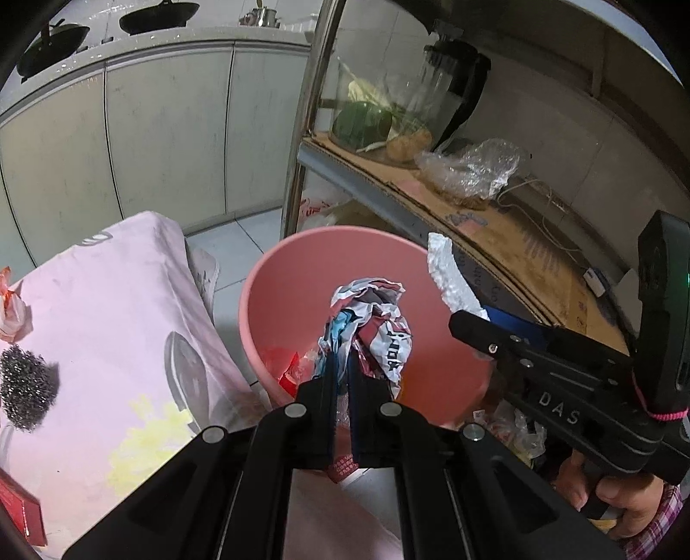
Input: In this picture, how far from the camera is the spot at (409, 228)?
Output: 0.34 m.
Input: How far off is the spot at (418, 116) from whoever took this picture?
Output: 0.35 m.
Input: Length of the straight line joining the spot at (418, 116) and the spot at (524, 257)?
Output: 0.27 m.
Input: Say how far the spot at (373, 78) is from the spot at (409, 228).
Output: 0.27 m.
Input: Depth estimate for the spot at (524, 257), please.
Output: 0.28 m.
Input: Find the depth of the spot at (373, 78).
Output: 0.33 m.
